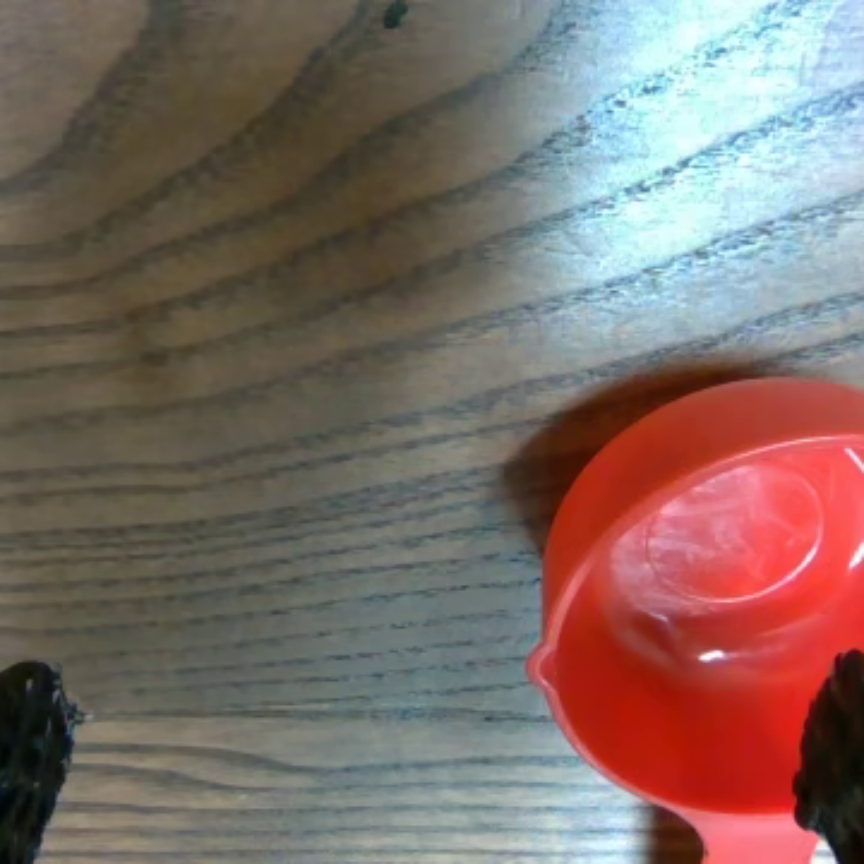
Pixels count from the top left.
distance gripper fingertips→the scoop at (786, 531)?
Around 6.2 cm, I'd say.

